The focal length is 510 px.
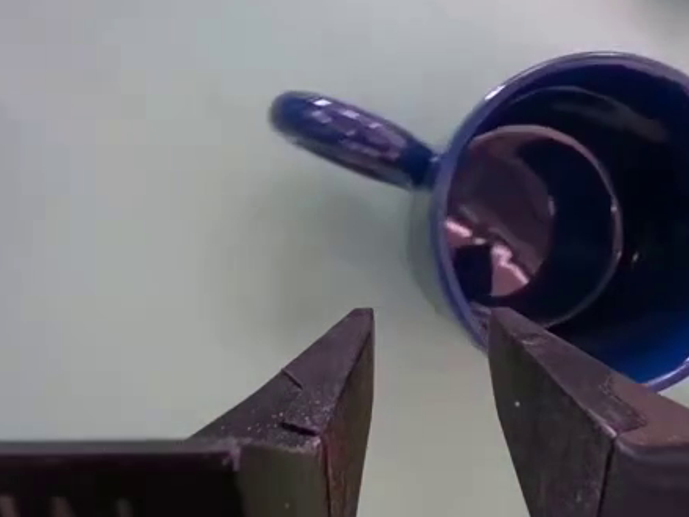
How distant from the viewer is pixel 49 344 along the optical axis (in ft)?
0.786

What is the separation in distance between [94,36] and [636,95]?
0.222m

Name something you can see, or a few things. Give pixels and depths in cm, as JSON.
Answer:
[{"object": "navy blue mug", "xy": [603, 205], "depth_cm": 20.0}]

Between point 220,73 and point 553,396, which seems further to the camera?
point 220,73

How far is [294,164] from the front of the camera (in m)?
0.232

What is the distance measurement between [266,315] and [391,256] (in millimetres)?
62

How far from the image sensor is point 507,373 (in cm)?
9.1

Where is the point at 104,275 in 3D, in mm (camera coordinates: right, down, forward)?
(-106, 8, 237)

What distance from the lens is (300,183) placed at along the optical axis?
0.232 meters

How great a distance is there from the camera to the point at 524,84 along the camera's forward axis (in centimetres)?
14.2

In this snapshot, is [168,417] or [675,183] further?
[168,417]

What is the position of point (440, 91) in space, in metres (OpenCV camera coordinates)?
(0.044, -0.076, 0.228)

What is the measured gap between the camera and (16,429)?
242 mm

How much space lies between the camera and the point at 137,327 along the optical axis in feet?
0.780

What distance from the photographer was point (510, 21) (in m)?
0.225

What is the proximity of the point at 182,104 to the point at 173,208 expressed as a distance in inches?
1.81

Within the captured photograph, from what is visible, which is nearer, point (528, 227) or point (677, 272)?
point (677, 272)

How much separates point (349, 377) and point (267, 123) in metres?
0.180
